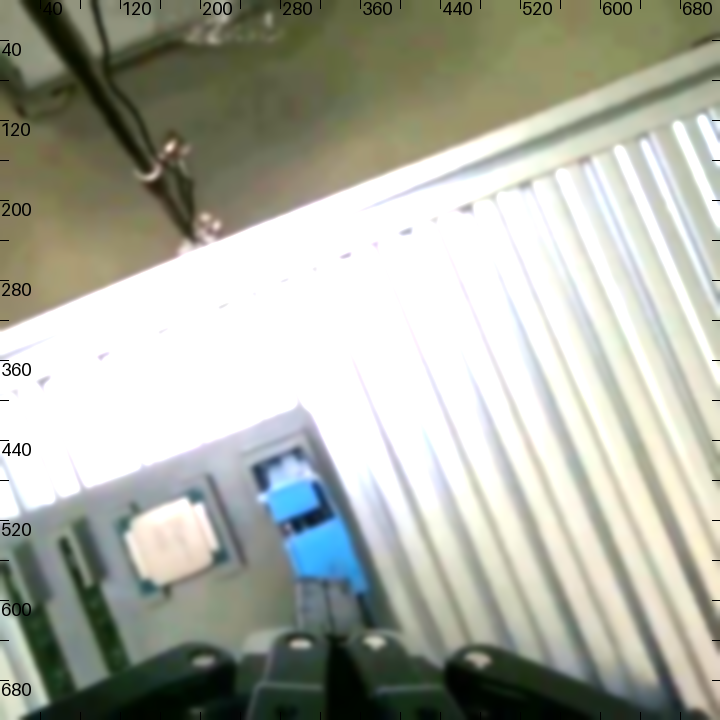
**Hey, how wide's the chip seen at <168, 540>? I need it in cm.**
4.9

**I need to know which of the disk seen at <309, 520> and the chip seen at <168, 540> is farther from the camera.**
chip

